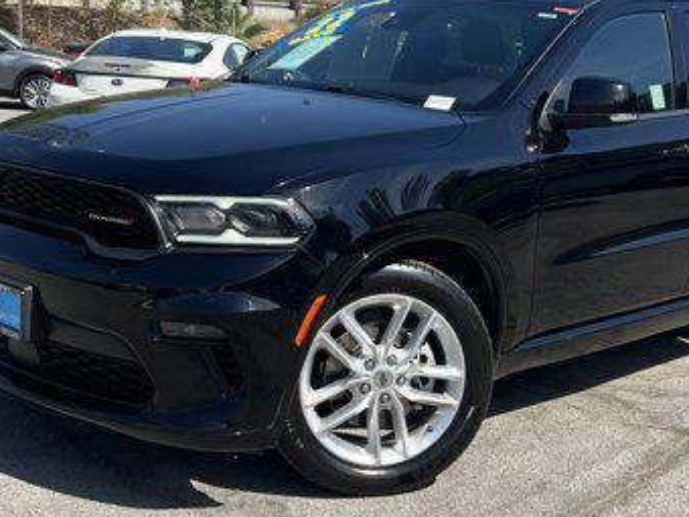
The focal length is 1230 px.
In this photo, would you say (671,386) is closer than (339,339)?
No

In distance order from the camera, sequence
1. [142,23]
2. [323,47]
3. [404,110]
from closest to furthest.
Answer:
[404,110], [323,47], [142,23]

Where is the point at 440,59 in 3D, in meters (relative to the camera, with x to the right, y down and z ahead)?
(0.39, -0.80, 4.91)

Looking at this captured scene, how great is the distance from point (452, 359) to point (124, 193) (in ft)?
4.17

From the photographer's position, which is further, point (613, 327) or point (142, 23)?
point (142, 23)

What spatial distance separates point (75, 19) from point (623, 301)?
103 feet

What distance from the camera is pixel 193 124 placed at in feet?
14.0

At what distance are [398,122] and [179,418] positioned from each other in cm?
128

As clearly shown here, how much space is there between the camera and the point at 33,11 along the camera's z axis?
3336 cm

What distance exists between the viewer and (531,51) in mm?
4754

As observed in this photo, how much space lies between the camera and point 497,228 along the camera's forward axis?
4.34 m

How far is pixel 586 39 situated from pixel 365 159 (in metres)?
1.32

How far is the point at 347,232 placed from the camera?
391 centimetres

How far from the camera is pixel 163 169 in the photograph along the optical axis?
12.8 feet

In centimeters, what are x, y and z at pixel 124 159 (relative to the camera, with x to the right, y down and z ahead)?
(-70, -32, 397)

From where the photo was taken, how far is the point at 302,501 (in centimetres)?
416

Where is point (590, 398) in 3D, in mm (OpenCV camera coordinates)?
(1087, 618, 5401)

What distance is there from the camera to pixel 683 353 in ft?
20.4

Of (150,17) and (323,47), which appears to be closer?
(323,47)

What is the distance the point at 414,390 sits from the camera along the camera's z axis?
4283 mm

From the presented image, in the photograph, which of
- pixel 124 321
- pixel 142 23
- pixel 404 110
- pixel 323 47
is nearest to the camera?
pixel 124 321

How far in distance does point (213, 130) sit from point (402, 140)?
639mm

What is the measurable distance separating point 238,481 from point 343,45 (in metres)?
1.99
